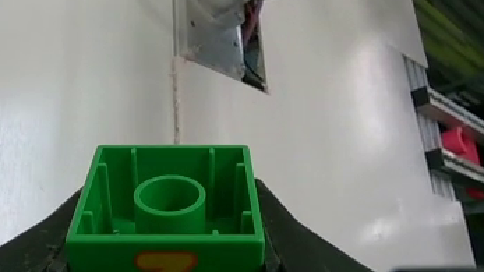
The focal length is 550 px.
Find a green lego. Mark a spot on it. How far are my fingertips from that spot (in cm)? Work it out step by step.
Where the fingertips would meet: at (178, 190), depth: about 14.9 cm
Green lego: at (149, 257), depth: about 9.4 cm
Ahead = object depth - fingertip depth = 9.4 - 14.9 = -5.5 cm
Right of the fingertips: about -0.2 cm
Down from the fingertips: about 0.5 cm
Total distance = sqrt(ahead^2 + right^2 + down^2) = sqrt((-5.5)^2 + (-0.2)^2 + 0.5^2) = 5.5 cm
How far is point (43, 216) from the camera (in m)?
0.365
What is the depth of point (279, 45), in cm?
64.6
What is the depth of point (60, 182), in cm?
38.4
